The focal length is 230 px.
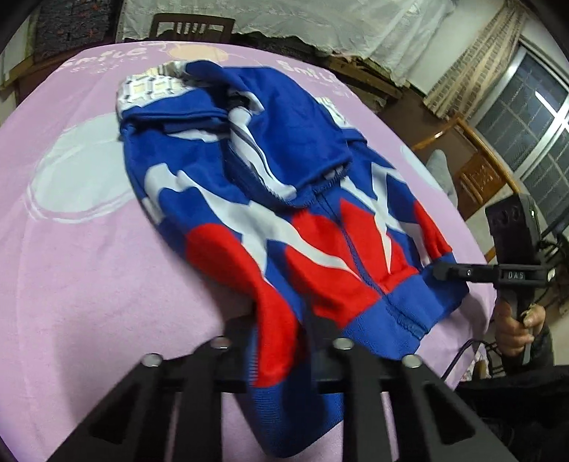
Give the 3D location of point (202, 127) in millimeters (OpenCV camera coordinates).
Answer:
(-82, -105, 201)

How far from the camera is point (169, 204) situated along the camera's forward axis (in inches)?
4.99

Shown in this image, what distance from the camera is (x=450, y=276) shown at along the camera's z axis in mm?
172

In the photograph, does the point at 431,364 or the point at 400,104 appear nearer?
the point at 431,364

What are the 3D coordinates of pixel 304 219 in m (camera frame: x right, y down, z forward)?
(0.015, -0.009, 0.172)

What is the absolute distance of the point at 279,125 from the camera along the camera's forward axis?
22.1 centimetres

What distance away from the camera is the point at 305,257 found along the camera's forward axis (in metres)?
0.14

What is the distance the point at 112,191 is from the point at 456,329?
1.204ft

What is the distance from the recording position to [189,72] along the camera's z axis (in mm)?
227

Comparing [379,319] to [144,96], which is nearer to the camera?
[379,319]

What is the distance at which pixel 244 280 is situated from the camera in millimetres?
108

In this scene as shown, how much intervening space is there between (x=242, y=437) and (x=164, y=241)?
12.4 centimetres

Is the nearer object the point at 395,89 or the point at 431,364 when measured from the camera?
the point at 431,364

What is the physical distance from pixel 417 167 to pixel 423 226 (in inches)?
11.37

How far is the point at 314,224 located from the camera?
174 mm

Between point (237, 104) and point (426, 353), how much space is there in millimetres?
305

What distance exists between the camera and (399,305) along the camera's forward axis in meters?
0.15

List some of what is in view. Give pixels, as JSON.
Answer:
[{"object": "dark chair", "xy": [191, 27]}, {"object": "window", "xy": [540, 139]}, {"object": "cable", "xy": [461, 352]}, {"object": "pink table cover", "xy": [78, 287]}]
